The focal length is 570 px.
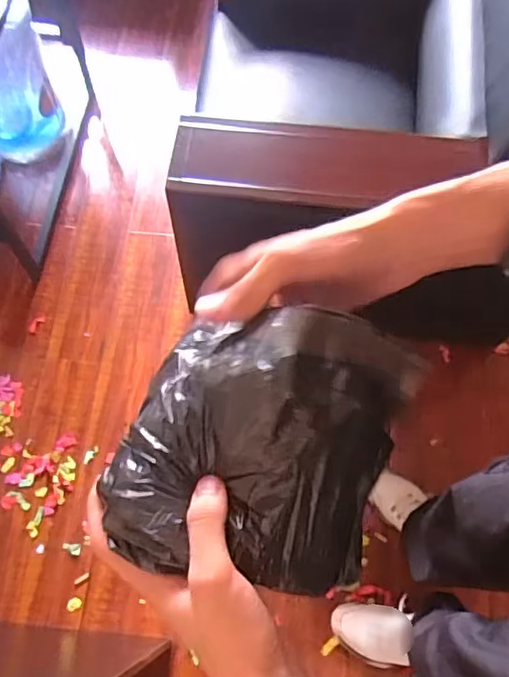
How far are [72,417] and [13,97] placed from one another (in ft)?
2.998

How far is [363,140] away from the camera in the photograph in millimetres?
1099

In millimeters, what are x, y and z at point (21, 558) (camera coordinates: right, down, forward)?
(-539, 510, 1276)

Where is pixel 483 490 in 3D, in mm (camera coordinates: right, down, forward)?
(304, 204, 756)

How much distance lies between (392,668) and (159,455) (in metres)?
1.145

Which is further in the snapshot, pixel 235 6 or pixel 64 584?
pixel 235 6

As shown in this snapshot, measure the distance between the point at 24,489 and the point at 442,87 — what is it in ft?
4.299

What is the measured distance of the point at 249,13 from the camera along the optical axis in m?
1.556

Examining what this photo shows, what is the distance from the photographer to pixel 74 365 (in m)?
1.466

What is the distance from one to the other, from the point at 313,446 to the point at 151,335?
1.247 metres

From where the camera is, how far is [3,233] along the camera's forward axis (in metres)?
1.376

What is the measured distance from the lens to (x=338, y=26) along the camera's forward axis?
1.584 meters

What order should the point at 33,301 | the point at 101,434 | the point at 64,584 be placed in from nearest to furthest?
the point at 64,584 → the point at 101,434 → the point at 33,301

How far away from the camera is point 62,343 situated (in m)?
1.497

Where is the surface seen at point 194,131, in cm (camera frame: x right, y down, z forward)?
(-11.5, -38.9, 110.8)

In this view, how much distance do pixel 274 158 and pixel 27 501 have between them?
37.56 inches

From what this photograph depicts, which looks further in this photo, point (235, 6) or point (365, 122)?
point (235, 6)

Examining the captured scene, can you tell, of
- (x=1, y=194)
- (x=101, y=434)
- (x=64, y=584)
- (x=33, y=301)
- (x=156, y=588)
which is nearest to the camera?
(x=156, y=588)

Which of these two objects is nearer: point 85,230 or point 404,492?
point 404,492

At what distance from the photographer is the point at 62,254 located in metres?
1.615

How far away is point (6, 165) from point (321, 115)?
3.364ft

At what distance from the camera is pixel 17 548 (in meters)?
1.285

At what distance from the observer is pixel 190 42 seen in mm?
2073
